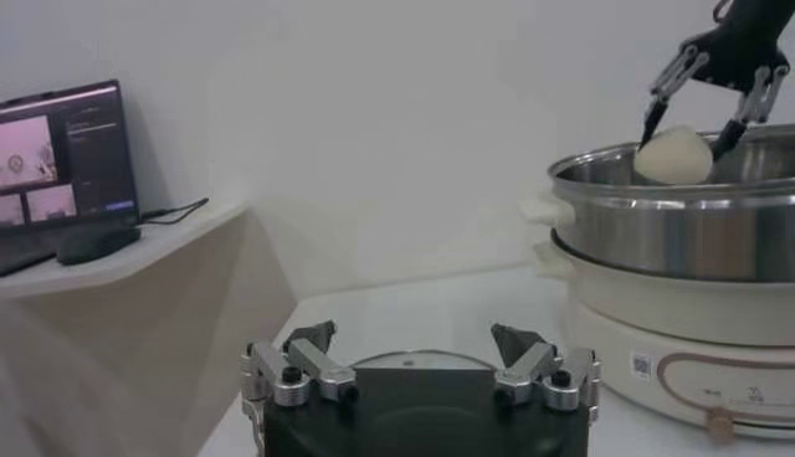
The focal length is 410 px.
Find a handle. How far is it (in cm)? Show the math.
Location: (548, 211)
Opposite edges: (521, 210), (574, 210)
Apparent span = 574 - 521 = 53 px
Real span ~ 5.1 cm
Depth = focal length * real span / apparent span = 410 * 5.1 / 53 = 39.5 cm
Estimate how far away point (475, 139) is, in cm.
70.9
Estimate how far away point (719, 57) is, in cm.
37.9
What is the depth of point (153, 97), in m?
0.736
